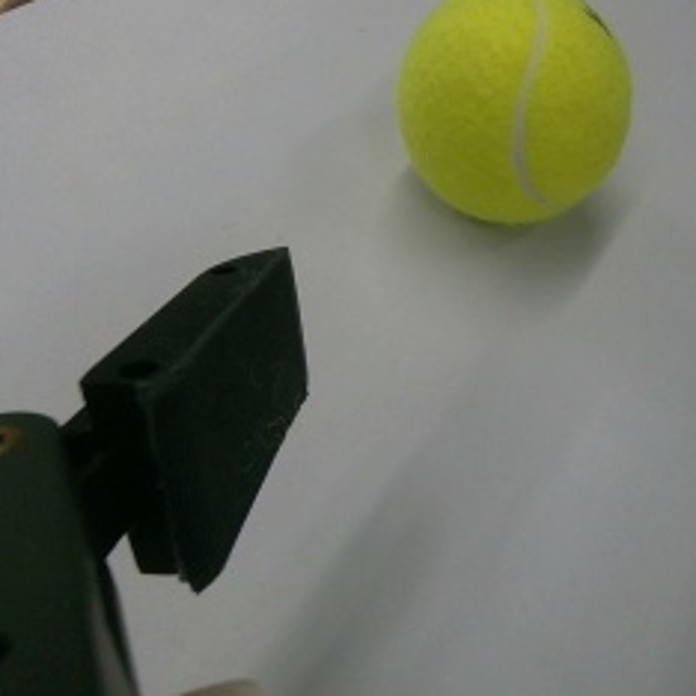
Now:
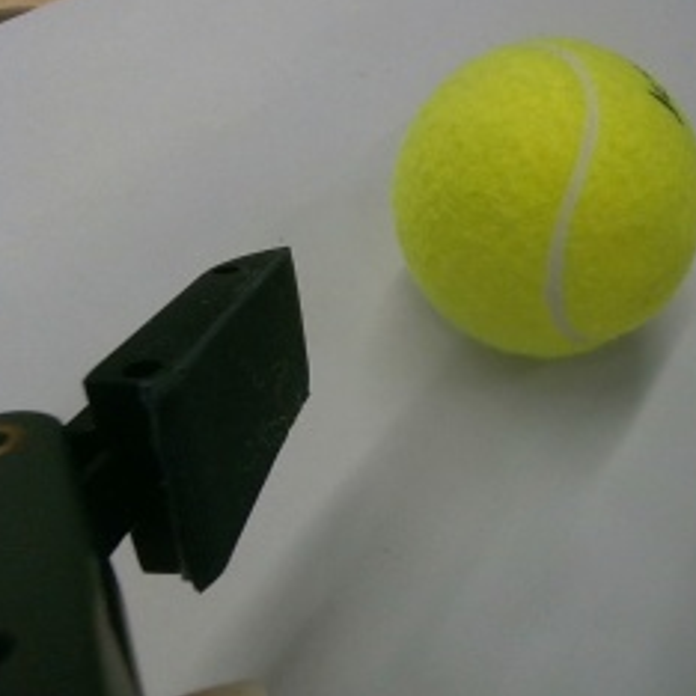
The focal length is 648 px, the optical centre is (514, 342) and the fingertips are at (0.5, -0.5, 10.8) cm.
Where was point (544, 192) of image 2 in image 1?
[509, 76]
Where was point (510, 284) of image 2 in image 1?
[486, 148]
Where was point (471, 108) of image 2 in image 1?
[455, 20]
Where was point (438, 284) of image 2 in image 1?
[433, 155]
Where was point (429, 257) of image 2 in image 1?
[426, 134]
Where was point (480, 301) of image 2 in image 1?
[463, 164]
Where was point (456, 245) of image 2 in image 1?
[447, 120]
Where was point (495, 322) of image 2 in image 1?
[475, 183]
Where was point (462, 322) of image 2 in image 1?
[451, 191]
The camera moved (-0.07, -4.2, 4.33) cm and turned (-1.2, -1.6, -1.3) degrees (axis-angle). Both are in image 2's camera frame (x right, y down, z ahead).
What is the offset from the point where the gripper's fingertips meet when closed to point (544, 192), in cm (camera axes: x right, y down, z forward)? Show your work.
Same point in image 1: (509, 76)
Lens distortion: small
Corrected for the turn = (509, 76) rotated by (1.2, 1.6, 1.3) degrees = (533, 60)
Parallax in y = 60 − 192 = -132 px
Pixels from centre = 60 − 342 = -282 px
Depth = (focal length × move down − pixels from centre × move ahead) ÷ parallax = (648 × (-4.2) − (-282) × 4.33) ÷ (-132) = (-2721.6 − (-1221.06)) ÷ (-132) = -1500.54 ÷ (-132) = 11.4 cm
Right of the camera = (x − centre x) × depth ÷ focal length = (544 − 514) × 11.4 ÷ 648 = 0.5 cm
Down from the camera = (y − centre y) × depth ÷ focal length = (192 − 342) × 11.4 ÷ 648 = -2.6 cm
From the fingertips = (right, down, depth) − fingertips = (0.5, -2.6, 11.4) − (0.5, -0.5, 10.8) = (0.0, -2.1, 0.6) cm
Between the fingers? no
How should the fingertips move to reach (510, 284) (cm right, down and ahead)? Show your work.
Same point in image 1: (486, 148)
Lens distortion: small
Corrected for the turn = (486, 148) rotated by (1.2, 1.6, 1.3) degrees = (509, 133)
Parallax in y = 133 − 284 = -151 px
Pixels from centre = 133 − 342 = -209 px
Depth = (focal length × move down − pixels from centre × move ahead) ÷ parallax = (648 × (-4.2) − (-209) × 4.33) ÷ (-151) = (-2721.6 − (-904.97)) ÷ (-151) = -1816.63 ÷ (-151) = 12.0 cm
Right of the camera = (x − centre x) × depth ÷ focal length = (510 − 514) × 12.0 ÷ 648 = -0.1 cm
Down from the camera = (y − centre y) × depth ÷ focal length = (284 − 342) × 12.0 ÷ 648 = -1.1 cm
From the fingertips = (right, down, depth) − fingertips = (-0.1, -1.1, 12.0) − (0.5, -0.5, 10.8) = (-0.6, -0.6, 1.2) cm
Between the fingers? maybe
